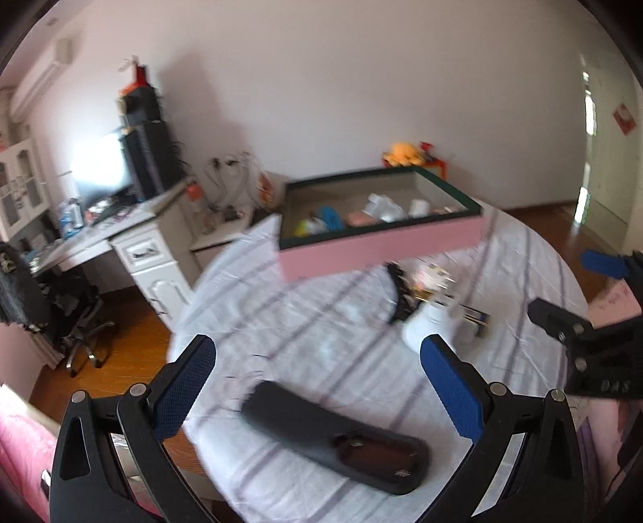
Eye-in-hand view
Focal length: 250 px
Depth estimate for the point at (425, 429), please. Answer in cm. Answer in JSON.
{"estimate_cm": 13.6}
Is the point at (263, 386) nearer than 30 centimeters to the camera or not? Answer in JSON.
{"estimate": true}
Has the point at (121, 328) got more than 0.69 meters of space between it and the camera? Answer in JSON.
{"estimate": true}
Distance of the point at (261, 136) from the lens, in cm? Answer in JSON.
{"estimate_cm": 118.6}
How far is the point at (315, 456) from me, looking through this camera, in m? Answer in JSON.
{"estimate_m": 0.128}
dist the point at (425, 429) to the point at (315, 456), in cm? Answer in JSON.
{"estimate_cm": 8.0}
